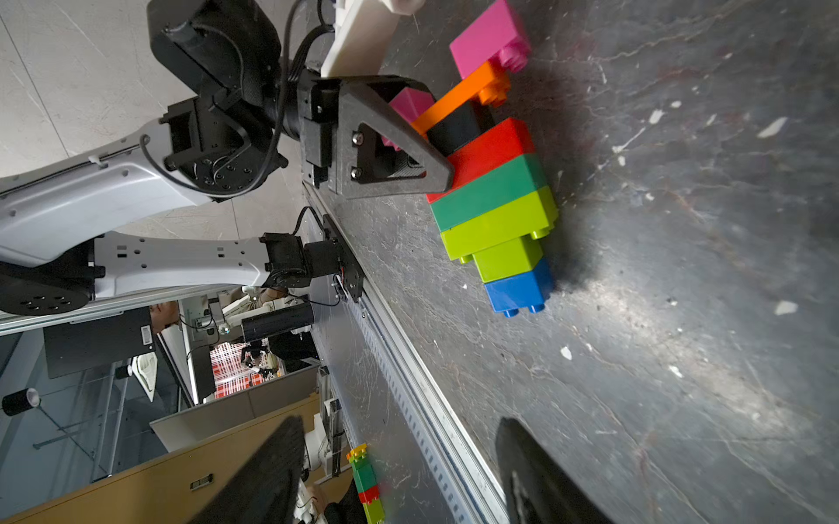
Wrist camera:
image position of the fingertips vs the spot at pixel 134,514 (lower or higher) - Higher
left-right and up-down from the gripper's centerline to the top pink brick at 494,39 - Right: 4.5 cm and up: 11.7 cm
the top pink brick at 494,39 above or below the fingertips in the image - Above
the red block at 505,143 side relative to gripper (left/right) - Right
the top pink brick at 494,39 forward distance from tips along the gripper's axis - 12.4 cm
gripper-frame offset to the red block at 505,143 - Right: 5.4 cm, up: 7.1 cm and forward: 11.0 cm
